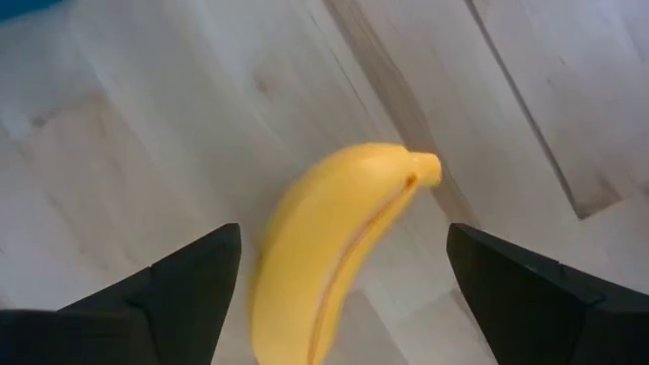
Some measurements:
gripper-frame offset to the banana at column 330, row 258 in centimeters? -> 0.8 cm to the left; 0.3 cm down; 0.7 cm back
